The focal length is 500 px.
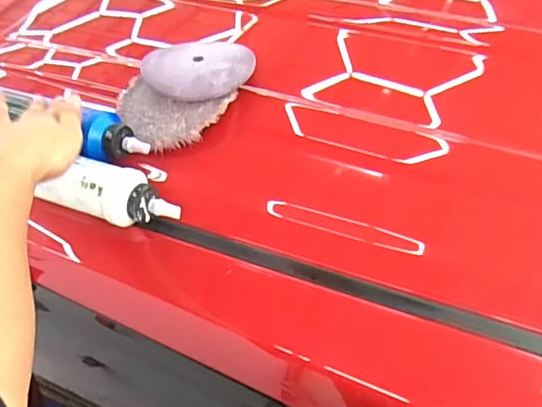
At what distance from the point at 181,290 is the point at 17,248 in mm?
293

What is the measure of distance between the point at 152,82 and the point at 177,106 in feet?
0.153

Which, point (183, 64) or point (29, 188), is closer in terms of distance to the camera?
point (29, 188)

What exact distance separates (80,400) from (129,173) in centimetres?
45.0

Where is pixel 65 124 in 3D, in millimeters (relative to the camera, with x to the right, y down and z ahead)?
(-203, -78, 494)

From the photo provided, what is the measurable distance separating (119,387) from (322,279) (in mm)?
478

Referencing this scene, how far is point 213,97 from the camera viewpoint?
61.3cm

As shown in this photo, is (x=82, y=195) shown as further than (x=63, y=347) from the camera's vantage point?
No

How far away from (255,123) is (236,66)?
0.078 m

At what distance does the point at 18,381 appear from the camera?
30.8cm

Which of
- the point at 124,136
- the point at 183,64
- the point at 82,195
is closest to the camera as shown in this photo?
the point at 82,195

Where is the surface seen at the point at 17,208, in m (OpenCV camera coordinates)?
(-0.198, 0.004, 0.389)

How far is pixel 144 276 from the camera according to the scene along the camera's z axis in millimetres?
636

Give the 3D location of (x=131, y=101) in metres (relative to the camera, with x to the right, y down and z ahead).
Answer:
(-0.182, -0.133, 0.649)

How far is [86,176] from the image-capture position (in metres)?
0.527

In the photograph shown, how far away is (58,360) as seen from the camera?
77.6 cm

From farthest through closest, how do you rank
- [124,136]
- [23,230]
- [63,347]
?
[63,347]
[124,136]
[23,230]

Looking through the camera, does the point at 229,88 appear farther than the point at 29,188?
Yes

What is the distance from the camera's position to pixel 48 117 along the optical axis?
0.505 meters

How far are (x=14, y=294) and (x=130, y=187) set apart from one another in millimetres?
209

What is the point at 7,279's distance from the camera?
13.21 inches

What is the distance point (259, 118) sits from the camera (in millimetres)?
668

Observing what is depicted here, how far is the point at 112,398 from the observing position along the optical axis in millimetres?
796
